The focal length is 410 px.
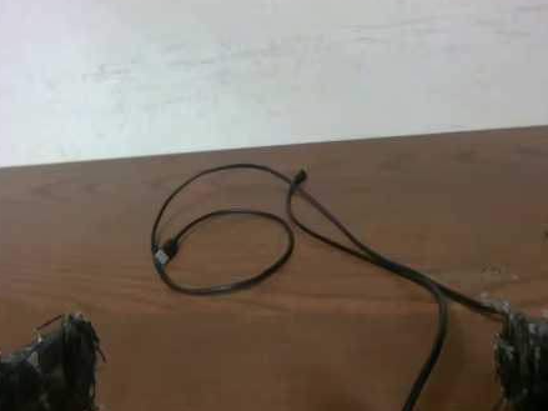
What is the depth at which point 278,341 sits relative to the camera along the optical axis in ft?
1.01

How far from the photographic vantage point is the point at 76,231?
504 millimetres

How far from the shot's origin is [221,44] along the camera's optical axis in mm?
553

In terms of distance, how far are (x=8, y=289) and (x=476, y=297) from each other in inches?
17.61

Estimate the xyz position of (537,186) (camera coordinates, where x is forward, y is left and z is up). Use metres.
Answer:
(0.420, -0.281, 0.020)

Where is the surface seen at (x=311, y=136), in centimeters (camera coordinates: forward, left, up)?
(59.9, -5.6, 10.1)

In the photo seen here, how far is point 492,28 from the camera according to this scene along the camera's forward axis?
48.1cm

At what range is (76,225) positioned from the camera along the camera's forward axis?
52.0 cm

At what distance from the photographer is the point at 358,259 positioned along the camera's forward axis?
1.219ft

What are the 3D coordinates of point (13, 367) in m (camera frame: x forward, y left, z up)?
(0.069, 0.044, -0.027)

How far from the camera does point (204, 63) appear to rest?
0.57 meters

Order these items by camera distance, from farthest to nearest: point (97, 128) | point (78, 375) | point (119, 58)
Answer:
point (97, 128), point (119, 58), point (78, 375)

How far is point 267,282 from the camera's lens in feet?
1.20

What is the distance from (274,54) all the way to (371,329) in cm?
39.1

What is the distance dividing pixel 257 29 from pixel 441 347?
1.446 feet

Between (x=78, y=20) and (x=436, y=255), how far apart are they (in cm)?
56.3

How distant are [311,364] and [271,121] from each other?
0.39 metres

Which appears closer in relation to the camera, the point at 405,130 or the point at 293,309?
the point at 293,309

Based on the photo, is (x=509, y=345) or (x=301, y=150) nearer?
(x=509, y=345)

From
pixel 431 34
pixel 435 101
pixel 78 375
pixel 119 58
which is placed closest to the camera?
pixel 78 375

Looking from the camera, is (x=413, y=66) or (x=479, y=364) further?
(x=413, y=66)

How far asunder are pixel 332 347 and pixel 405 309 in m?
0.07

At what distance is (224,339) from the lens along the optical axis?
317 mm
